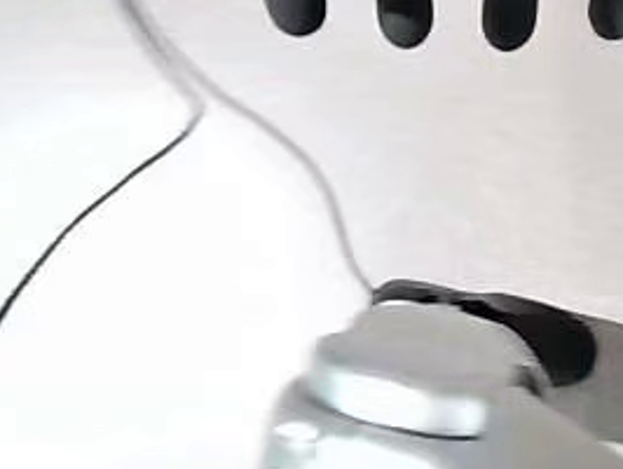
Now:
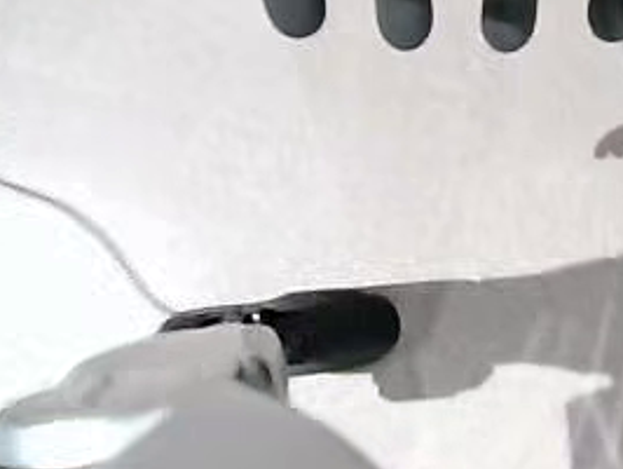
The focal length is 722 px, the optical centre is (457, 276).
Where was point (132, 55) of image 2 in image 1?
hidden
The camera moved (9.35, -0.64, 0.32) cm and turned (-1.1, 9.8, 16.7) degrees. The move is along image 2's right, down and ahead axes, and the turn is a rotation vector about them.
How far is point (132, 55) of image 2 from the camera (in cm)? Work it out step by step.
In image 1: hidden, so can't triangulate
Depth ≈ 61.9 cm
